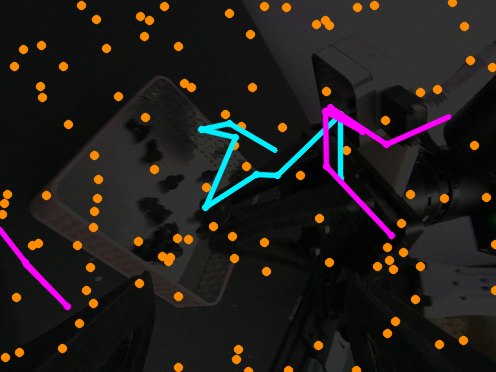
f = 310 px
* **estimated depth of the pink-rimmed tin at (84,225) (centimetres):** 21
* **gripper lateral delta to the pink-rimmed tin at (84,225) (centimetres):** 12 to the left
